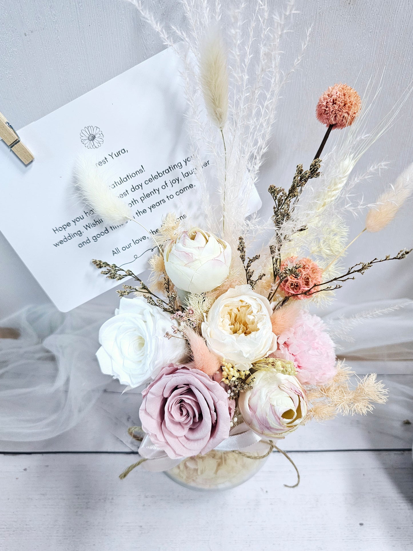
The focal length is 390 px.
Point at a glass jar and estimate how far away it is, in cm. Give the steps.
Location: (220, 468)
Endpoints: (169, 477), (269, 456)
Apparent size = sqrt((269 - 169)^2 + (477 - 456)^2) = 102 px
Actual size ≈ 7.4 cm
Depth = focal length * actual size / apparent size = 390 * 7.4 / 102 = 28.3 cm
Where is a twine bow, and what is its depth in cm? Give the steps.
Location: (223, 446)
Endpoints: (140, 449), (291, 458)
Apparent size = sqrt((291 - 140)^2 + (458 - 449)^2) = 151 px
Actual size ≈ 9.5 cm
Depth = focal length * actual size / apparent size = 390 * 9.5 / 151 = 24.5 cm
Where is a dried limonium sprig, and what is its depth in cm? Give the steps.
Location: (288, 209)
Endpoints: (270, 294), (315, 158)
Apparent size = sqrt((315 - 270)^2 + (294 - 158)^2) = 143 px
Actual size ≈ 7.5 cm
Depth = focal length * actual size / apparent size = 390 * 7.5 / 143 = 20.5 cm
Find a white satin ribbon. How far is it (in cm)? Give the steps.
Location: (167, 463)
Endpoints: (142, 456), (260, 436)
Apparent size = sqrt((260 - 142)^2 + (456 - 436)^2) = 120 px
Actual size ≈ 7.6 cm
Depth = focal length * actual size / apparent size = 390 * 7.6 / 120 = 24.7 cm
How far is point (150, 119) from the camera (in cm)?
24.7
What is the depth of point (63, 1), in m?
0.225
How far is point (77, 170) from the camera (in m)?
0.247
